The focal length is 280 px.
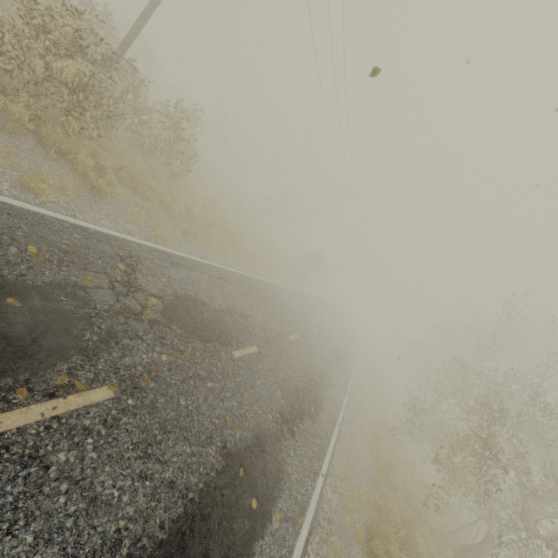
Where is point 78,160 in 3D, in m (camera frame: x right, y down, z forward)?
(-5.06, -2.99, 7.05)

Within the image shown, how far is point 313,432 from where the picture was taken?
8086mm

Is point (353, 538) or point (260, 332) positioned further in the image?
point (260, 332)

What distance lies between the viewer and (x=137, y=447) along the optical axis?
3570 millimetres

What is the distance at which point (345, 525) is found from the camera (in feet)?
22.3

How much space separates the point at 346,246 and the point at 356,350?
34.8m

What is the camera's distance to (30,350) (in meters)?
3.28

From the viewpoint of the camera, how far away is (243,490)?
4.59 meters

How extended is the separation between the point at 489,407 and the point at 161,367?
38.2ft

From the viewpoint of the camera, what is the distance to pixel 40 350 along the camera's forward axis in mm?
3373

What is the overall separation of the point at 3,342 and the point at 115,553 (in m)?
2.50

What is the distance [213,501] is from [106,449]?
5.79 ft

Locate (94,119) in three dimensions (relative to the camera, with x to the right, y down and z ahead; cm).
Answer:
(-575, -499, 870)

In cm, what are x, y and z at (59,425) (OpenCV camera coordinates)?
(-238, 159, 303)

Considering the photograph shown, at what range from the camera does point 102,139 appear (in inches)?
354

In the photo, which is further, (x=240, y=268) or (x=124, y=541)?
(x=240, y=268)

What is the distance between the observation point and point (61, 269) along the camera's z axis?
14.6 ft

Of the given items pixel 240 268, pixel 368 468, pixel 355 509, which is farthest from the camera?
pixel 240 268

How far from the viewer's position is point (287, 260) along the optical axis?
2709 centimetres

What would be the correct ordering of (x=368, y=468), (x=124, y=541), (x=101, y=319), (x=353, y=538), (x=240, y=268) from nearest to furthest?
1. (x=124, y=541)
2. (x=101, y=319)
3. (x=353, y=538)
4. (x=368, y=468)
5. (x=240, y=268)

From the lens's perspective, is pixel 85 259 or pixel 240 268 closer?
pixel 85 259

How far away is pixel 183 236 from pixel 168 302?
15.1 ft
